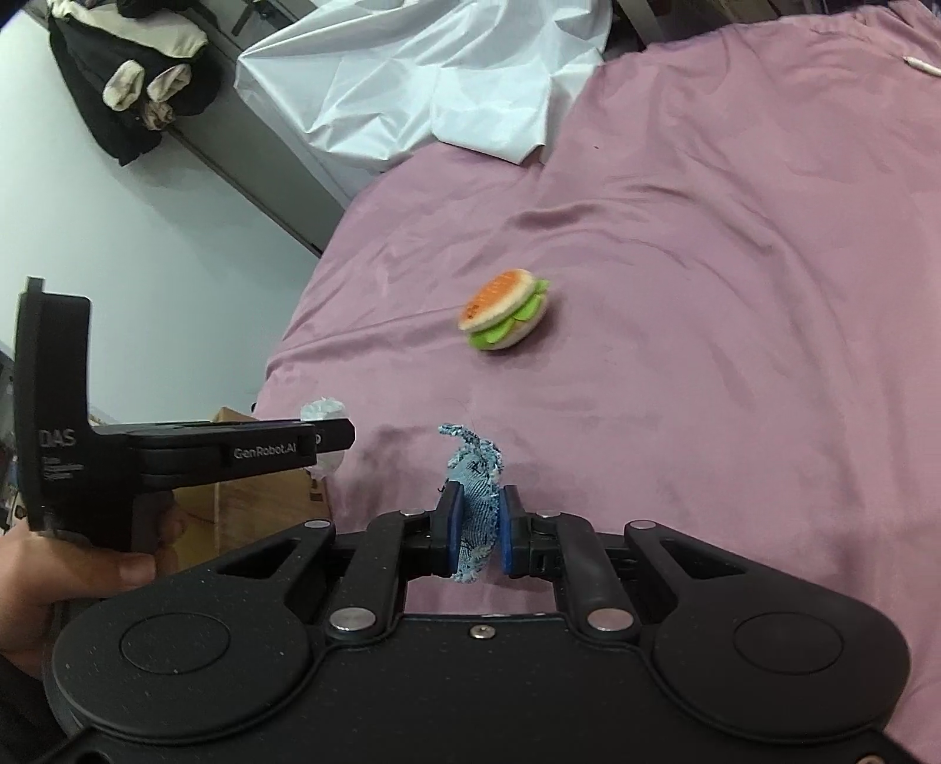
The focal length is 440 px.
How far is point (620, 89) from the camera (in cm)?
33.0
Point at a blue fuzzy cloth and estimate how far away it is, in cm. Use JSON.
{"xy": [475, 465], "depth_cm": 14.2}
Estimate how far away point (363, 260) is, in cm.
46.9
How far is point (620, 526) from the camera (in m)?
0.168
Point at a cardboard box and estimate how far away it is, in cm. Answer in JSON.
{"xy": [233, 513], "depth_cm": 22.8}
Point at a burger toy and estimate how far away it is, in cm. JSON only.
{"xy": [511, 303], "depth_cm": 23.2}
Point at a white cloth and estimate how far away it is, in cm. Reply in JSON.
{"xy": [360, 83], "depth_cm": 57.2}
